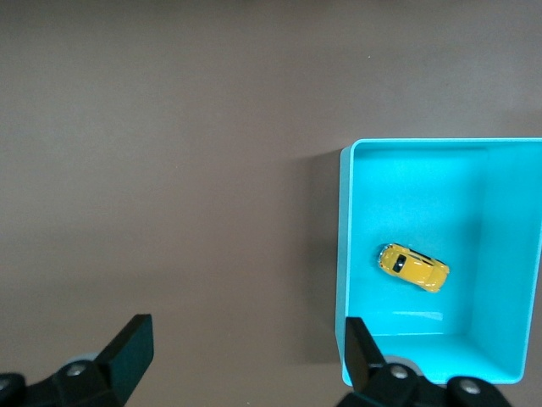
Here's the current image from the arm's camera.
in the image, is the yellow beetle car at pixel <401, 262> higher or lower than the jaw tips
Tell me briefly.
In the image, the yellow beetle car at pixel <401, 262> appears higher than the jaw tips.

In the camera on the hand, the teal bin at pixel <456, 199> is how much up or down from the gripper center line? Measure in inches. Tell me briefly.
1.1 inches up in the wrist view.

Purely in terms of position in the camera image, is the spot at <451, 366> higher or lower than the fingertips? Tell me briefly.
In the camera image, the spot at <451, 366> appears lower than the fingertips.

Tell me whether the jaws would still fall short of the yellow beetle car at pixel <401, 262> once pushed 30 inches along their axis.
nope

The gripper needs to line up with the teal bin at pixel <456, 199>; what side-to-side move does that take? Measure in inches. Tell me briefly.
Around 11.4 inches to the right.

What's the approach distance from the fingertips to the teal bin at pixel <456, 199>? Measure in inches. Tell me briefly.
Roughly 13.0 inches ahead of the tips.

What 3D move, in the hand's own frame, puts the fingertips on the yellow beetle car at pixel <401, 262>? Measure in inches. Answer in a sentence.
You'd move 8.0 inches to the right, 2.4 inches down and 12.1 inches forward.

